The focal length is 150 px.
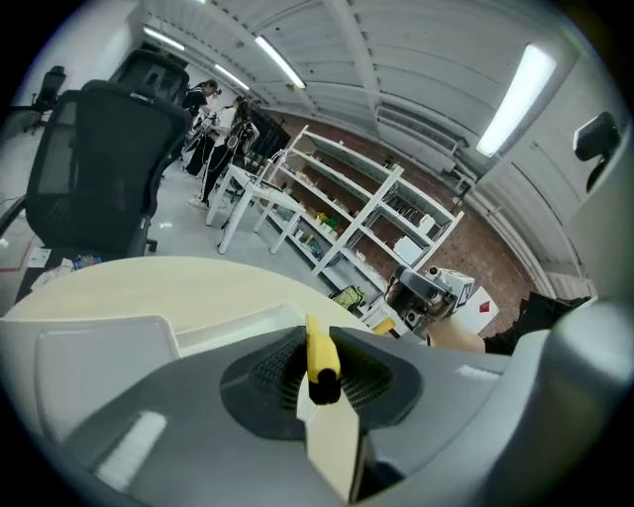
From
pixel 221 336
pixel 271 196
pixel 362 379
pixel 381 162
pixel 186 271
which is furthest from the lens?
pixel 381 162

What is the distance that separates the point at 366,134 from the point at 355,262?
8.452 feet

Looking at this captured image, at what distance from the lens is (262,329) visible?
0.869 ft

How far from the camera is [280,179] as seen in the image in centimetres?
330.9

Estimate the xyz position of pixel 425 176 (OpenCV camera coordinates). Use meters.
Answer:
(1.865, -1.310, 2.038)

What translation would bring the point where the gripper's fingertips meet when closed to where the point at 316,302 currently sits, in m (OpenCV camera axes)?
(-0.005, 0.105, 0.360)

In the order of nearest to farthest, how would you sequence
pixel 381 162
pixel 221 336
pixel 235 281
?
pixel 221 336, pixel 235 281, pixel 381 162

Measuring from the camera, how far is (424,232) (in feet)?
5.550

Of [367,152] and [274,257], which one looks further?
[367,152]

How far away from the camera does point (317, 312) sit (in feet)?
1.424

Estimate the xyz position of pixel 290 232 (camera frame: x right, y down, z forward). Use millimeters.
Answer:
(-439, -384, 2615)

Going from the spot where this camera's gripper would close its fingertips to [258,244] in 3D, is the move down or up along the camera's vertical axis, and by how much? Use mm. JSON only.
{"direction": "up", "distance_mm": 190}

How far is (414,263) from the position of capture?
1700mm

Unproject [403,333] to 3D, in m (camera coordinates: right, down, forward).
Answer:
(1.545, 1.396, 2.223)

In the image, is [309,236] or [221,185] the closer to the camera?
[221,185]

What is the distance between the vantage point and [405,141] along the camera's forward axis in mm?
1790

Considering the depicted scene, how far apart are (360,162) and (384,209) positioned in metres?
0.962

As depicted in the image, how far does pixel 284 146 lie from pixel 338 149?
126.4cm

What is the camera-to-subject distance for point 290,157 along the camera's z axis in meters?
3.306

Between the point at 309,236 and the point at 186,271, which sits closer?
the point at 186,271

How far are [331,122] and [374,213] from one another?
2520 mm

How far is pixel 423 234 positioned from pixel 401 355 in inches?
80.05

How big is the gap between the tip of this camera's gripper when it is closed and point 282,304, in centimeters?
19.4

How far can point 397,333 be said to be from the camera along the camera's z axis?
7.380ft

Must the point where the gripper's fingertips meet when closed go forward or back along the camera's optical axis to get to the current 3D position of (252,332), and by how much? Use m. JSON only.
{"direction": "forward", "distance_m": 0.136}

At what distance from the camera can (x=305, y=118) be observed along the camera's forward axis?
3.174 meters

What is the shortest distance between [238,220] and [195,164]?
2206mm
